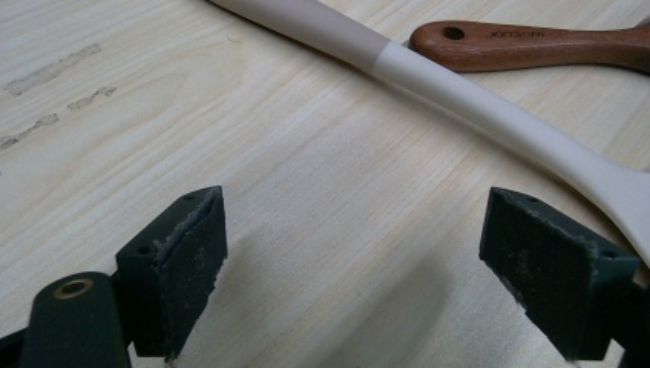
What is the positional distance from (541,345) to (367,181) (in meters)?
0.076

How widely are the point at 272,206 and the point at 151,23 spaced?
109 millimetres

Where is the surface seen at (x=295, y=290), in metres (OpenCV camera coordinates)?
(-0.010, 0.034, 0.106)

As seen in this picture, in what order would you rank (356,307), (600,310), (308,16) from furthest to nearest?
(308,16) > (356,307) > (600,310)

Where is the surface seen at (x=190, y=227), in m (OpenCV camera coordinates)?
(-0.029, 0.009, 0.072)

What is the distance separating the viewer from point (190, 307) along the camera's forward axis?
0.236ft

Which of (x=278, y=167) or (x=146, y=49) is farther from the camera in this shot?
(x=146, y=49)

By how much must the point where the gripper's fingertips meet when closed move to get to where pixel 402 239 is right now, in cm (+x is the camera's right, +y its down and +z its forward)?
(1.7, 1.2, 0.2)

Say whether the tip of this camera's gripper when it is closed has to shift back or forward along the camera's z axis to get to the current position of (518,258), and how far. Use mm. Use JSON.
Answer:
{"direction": "back", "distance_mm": 36}

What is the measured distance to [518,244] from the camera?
77 mm

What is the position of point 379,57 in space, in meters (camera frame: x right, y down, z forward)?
(0.022, -0.050, 0.132)

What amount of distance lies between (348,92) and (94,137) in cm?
10.2

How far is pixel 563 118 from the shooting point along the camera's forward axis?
144 mm

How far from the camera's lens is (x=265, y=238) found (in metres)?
0.113

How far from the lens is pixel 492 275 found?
112mm

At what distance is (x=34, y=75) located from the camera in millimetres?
136

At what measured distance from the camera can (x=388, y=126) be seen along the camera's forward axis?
5.36 inches

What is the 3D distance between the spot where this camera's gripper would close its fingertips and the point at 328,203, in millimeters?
10

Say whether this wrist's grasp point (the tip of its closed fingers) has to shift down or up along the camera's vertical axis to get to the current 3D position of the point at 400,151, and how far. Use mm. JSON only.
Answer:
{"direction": "up", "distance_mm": 21}

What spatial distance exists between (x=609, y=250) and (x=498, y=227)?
2.5 cm

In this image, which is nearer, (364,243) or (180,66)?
(364,243)

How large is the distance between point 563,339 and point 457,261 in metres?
0.047

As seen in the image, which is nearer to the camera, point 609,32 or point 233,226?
point 233,226

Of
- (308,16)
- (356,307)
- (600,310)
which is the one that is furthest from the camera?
(308,16)

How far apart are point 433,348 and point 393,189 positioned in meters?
0.054

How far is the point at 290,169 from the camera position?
0.125 metres

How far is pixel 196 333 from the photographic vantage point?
99mm
